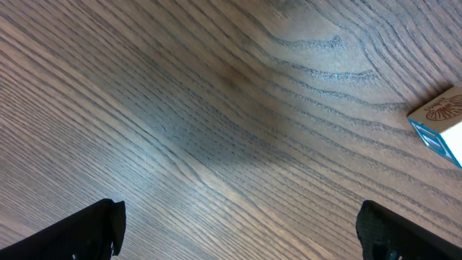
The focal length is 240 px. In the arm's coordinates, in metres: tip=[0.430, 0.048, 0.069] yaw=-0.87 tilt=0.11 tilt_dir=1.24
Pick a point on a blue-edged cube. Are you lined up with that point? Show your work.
Blue-edged cube: pixel (435, 120)
Going straight down, the gripper lands at: (236, 141)
Offset right in the image ≈ 0.112 m
Offset up in the image ≈ 0.026 m
Image right, in the arm's axes = (cos(yaw), sin(yaw)) = (cos(-0.87), sin(-0.87)) = (0.645, -0.764)
Image up, in the arm's axes = (-sin(yaw), cos(yaw)) = (0.764, 0.645)
Move = offset right · image right + offset up · image up = 0.112 · (0.645, -0.764) + 0.026 · (0.764, 0.645) = (0.092, -0.069) m
New position = tip + move = (0.430, 0.048) + (0.092, -0.069) = (0.522, -0.021) m
Length of the move = √(0.092² + (-0.069)²) = 0.115 m
Lined up (within 0.02 m)? 0.115 ≥ 0.02, so no
